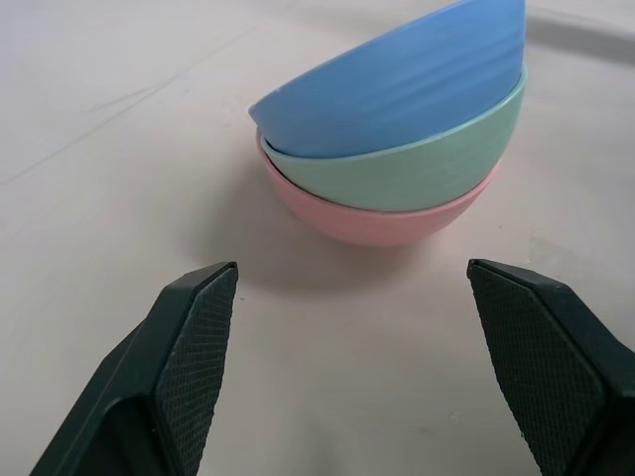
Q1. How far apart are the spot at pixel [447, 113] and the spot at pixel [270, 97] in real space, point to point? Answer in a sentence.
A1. Taking depth into account, the spot at pixel [447, 113] and the spot at pixel [270, 97] are 2.4 in apart.

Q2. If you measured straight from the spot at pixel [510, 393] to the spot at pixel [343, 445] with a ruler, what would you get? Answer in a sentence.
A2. Taking depth into account, the spot at pixel [510, 393] and the spot at pixel [343, 445] are 3.4 in apart.

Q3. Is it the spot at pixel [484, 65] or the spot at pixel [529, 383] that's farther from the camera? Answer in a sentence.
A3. Comparing how far the spot at pixel [484, 65] and the spot at pixel [529, 383] are from the camera, the farther is the spot at pixel [484, 65].

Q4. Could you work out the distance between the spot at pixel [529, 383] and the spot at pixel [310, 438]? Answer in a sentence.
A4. The real-world distance between the spot at pixel [529, 383] and the spot at pixel [310, 438] is approximately 3.9 in.

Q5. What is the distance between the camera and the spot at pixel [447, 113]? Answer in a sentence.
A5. Measured from the camera, the spot at pixel [447, 113] is 5.0 in away.

